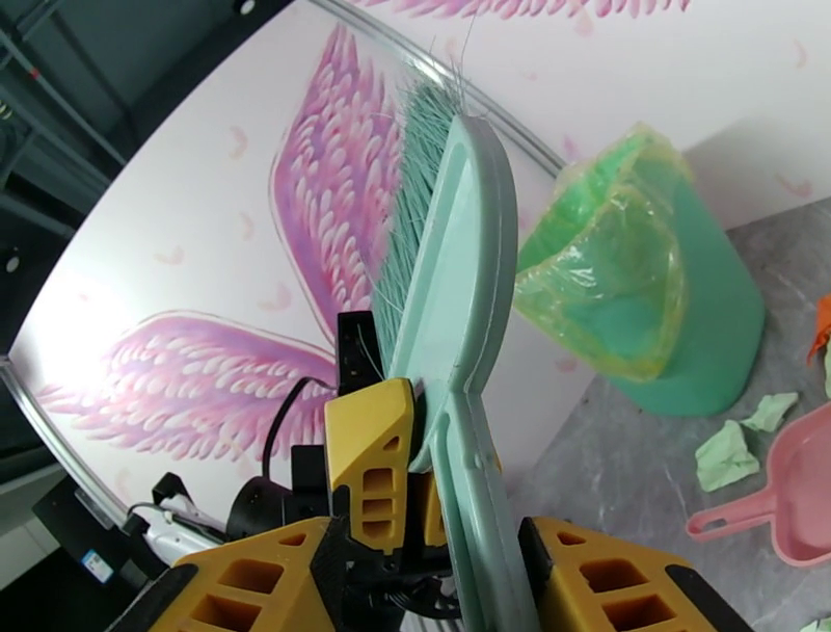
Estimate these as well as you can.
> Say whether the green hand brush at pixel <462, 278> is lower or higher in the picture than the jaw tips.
Higher
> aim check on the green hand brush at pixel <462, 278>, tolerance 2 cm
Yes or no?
No
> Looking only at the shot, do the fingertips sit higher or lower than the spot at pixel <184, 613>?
Higher
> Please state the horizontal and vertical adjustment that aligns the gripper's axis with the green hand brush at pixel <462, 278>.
Right by 0.6 cm / up by 4.7 cm
